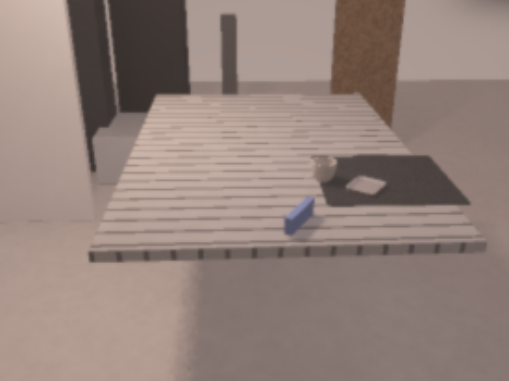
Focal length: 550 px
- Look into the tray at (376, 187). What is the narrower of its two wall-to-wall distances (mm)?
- About 73 millimetres
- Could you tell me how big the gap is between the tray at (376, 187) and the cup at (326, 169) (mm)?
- About 49 millimetres
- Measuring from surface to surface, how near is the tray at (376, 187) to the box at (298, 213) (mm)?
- About 153 millimetres
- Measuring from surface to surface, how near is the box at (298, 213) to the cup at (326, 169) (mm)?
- About 166 millimetres
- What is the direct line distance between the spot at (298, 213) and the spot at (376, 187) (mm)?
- About 302 millimetres
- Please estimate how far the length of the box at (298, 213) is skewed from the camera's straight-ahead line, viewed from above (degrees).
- About 29 degrees
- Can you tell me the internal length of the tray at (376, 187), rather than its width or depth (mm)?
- About 86 millimetres
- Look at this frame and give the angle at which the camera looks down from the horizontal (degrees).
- About 25 degrees
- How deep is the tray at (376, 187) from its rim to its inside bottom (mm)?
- About 8 millimetres
